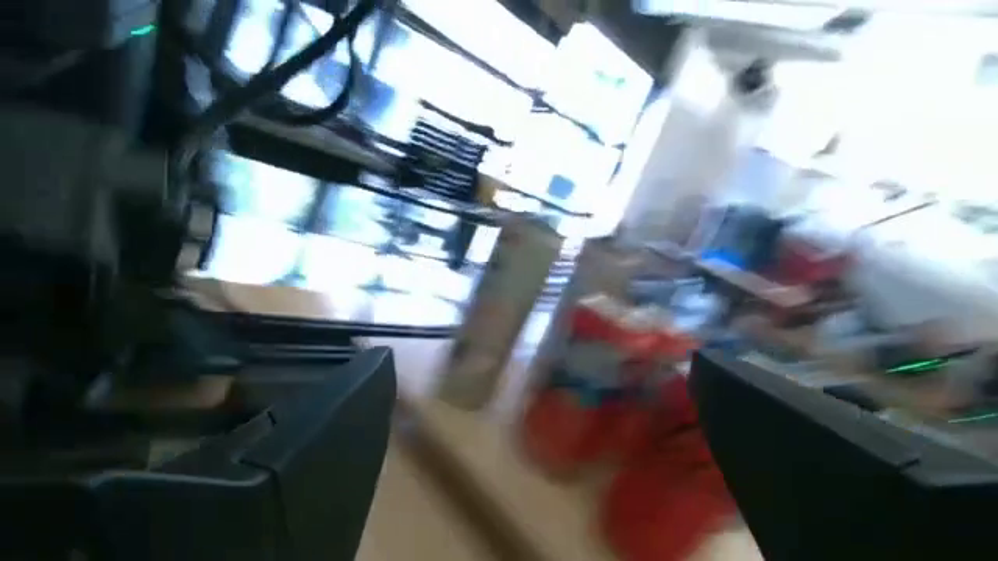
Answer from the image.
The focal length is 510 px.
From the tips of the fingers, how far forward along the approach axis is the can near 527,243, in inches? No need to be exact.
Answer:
about 10 in
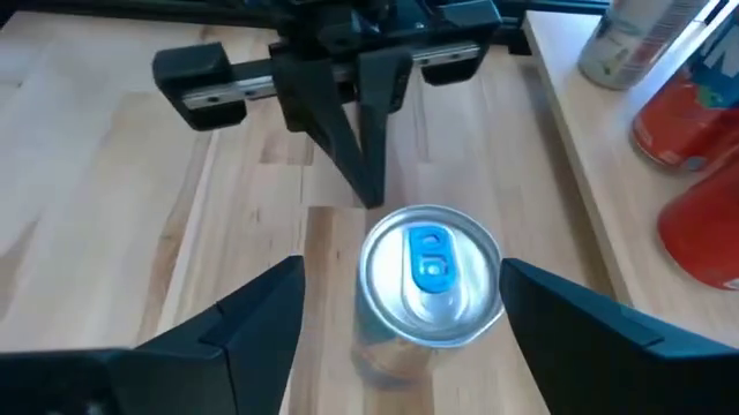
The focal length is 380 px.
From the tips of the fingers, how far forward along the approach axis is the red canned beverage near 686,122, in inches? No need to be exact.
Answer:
about 6 in
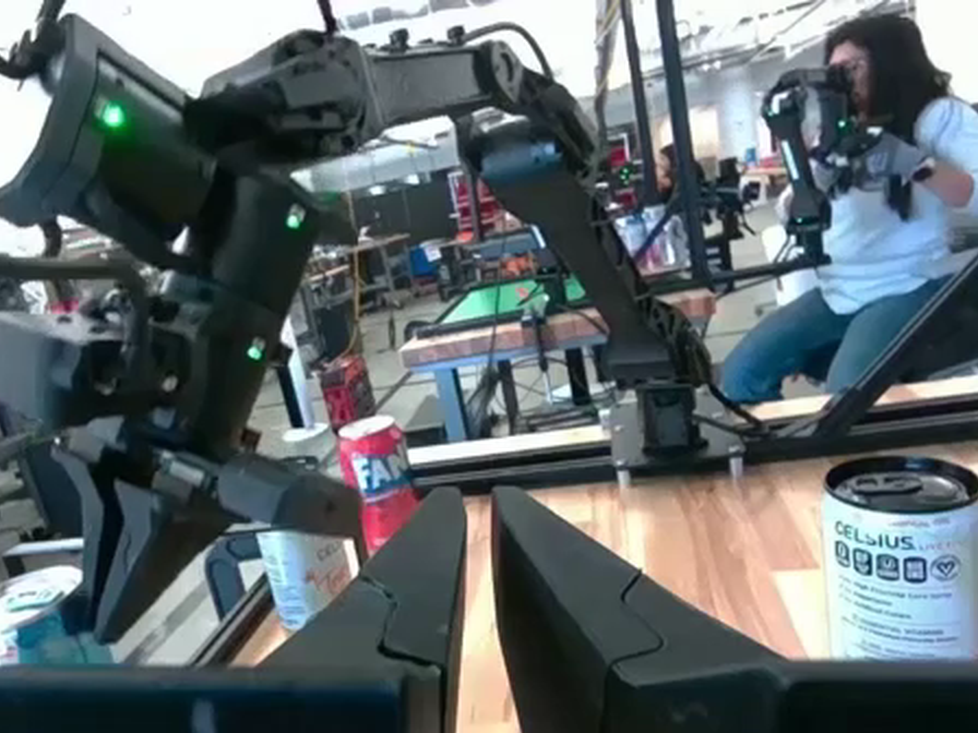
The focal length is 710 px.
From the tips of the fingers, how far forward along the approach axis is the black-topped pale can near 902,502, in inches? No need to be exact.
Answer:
about 6 in
